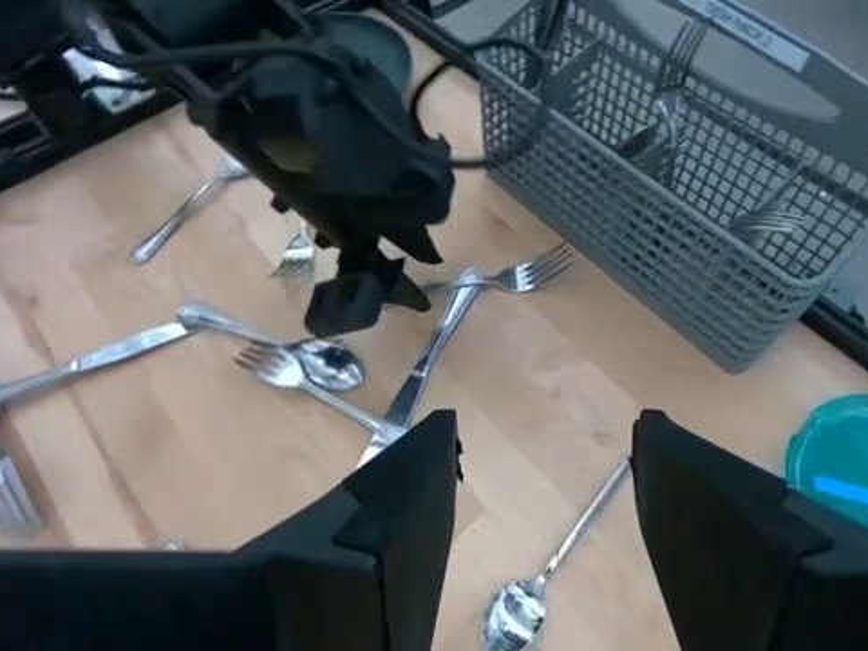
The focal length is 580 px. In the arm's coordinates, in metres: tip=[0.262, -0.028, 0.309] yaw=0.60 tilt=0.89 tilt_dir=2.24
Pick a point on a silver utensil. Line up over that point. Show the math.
Silver utensil: at (518, 608)
Where the gripper would land: (544, 594)
Gap right in the image ≈ -0.017 m
Gap up in the image ≈ -0.009 m
Image right, in the arm's axes = (cos(yaw), sin(yaw)) = (cos(0.60), sin(0.60)) = (0.825, 0.565)
Image up, in the arm's axes = (-sin(yaw), cos(yaw)) = (-0.565, 0.825)
Move = gap right · image right + gap up · image up = -0.017 · (0.825, 0.565) + (-0.009) · (-0.565, 0.825) = (-0.009, -0.017) m
New position = tip + move = (0.262, -0.028) + (-0.009, -0.017) = (0.253, -0.045) m
Distance to move = √((-0.009)² + (-0.017)²) = 0.019 m
Lined up to begin with (within 0.02 m)? 0.019 < 0.02, so yes
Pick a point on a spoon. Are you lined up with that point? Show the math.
Spoon: at (333, 364)
Where the gripper would land: (544, 594)
Gap right in the image ≈ -0.164 m
Gap up in the image ≈ 0.170 m
Image right, in the arm's axes = (cos(yaw), sin(yaw)) = (cos(0.60), sin(0.60)) = (0.825, 0.565)
Image up, in the arm's axes = (-sin(yaw), cos(yaw)) = (-0.565, 0.825)
Move = gap right · image right + gap up · image up = -0.164 · (0.825, 0.565) + 0.170 · (-0.565, 0.825) = (-0.231, 0.048) m
New position = tip + move = (0.262, -0.028) + (-0.231, 0.048) = (0.031, 0.020) m
Distance to move = √((-0.231)² + 0.048²) = 0.236 m
Lined up (within 0.02 m)? 0.236 ≥ 0.02, so no
